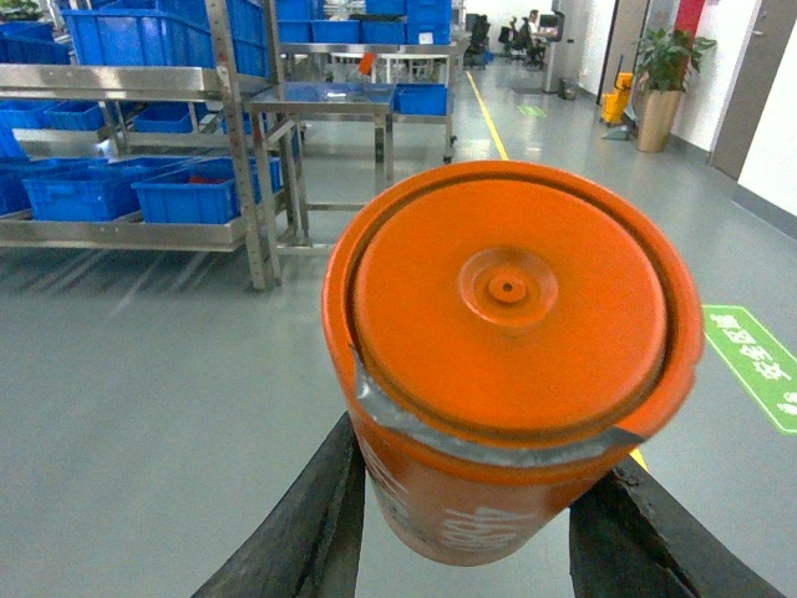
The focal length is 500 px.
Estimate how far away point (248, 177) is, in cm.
192.5
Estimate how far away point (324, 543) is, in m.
0.07
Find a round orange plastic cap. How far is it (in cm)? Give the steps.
Position in the image: (503, 355)
Edges: (374, 198), (604, 473)
Size in pixels = sqrt((604 - 374)^2 + (473 - 198)^2) = 359 px
Real size ≈ 4.7 cm
Distance = focal length * real size / size in pixels = 500 * 4.7 / 359 = 6.5 cm
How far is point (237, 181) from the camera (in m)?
1.93
